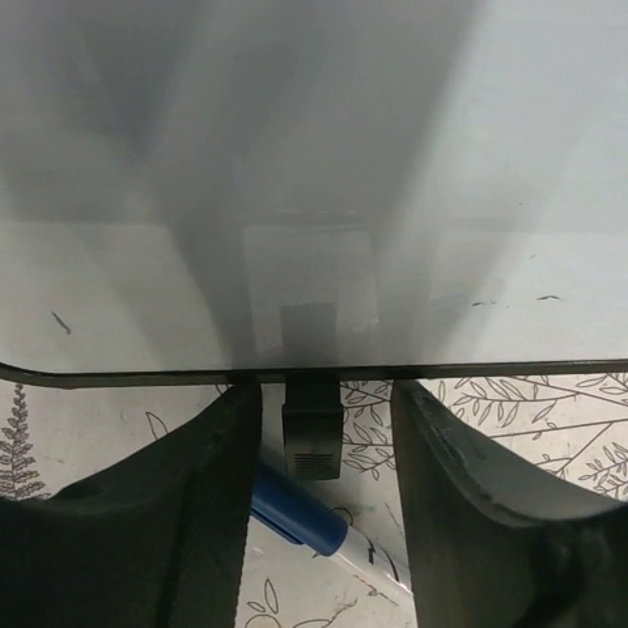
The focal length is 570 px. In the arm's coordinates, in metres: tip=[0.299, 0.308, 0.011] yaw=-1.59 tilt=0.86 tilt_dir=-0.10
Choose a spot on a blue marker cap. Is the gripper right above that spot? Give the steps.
Blue marker cap: at (289, 510)
Going straight down, the gripper lands at: (328, 389)
Gap right in the picture ≈ -0.010 m
Gap up in the picture ≈ -0.033 m
Picture right, in the arm's axes = (cos(yaw), sin(yaw)) = (cos(-1.59), sin(-1.59)) = (-0.019, -1.000)
Picture up, in the arm's axes = (-sin(yaw), cos(yaw)) = (1.000, -0.019)
Move = gap right × picture right + gap up × picture up = -0.010 × (-0.019, -1.000) + (-0.033) × (1.000, -0.019) = (-0.033, 0.011) m
Goal = tip + move = (0.299, 0.308) + (-0.033, 0.011) = (0.266, 0.319) m
Distance to move = √((-0.033)² + 0.011²) = 0.035 m
Lined up (within 0.02 m)? 0.035 ≥ 0.02, so no
